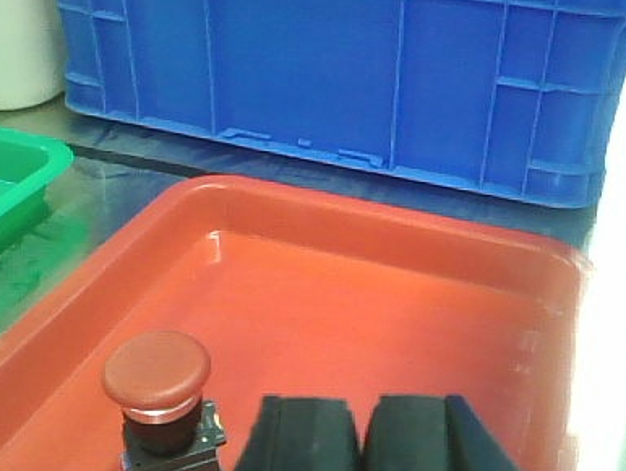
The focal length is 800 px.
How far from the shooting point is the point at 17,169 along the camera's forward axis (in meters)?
0.55

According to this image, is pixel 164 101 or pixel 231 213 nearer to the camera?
pixel 231 213

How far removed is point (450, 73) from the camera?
0.51 m

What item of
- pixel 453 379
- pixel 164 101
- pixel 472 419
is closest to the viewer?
pixel 472 419

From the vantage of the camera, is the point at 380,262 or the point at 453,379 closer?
the point at 453,379

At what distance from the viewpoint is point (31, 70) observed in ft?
2.09

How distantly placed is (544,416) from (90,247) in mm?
284

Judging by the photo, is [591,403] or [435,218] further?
[435,218]

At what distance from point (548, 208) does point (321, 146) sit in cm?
16.5

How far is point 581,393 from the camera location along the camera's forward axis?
34.8cm

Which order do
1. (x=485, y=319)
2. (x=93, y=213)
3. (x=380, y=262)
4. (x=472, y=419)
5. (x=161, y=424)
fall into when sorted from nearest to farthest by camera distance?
(x=472, y=419)
(x=161, y=424)
(x=485, y=319)
(x=380, y=262)
(x=93, y=213)

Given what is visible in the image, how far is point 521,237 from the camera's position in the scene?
441 mm

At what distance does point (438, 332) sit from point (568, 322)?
0.07 meters

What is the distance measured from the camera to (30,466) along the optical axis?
1.145 ft

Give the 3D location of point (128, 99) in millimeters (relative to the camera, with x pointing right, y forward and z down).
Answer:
(-138, 616, -102)

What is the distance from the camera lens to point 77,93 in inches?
24.89

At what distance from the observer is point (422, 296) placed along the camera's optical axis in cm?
44.6

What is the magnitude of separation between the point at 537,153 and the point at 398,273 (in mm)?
132

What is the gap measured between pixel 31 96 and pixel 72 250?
8.37 inches

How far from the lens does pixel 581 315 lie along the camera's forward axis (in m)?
0.39

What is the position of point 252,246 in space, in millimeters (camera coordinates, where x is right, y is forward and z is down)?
(-36, 488, 6)

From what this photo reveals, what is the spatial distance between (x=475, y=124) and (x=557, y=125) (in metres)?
0.05

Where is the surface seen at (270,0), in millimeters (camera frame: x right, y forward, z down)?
(-28, 531, -154)
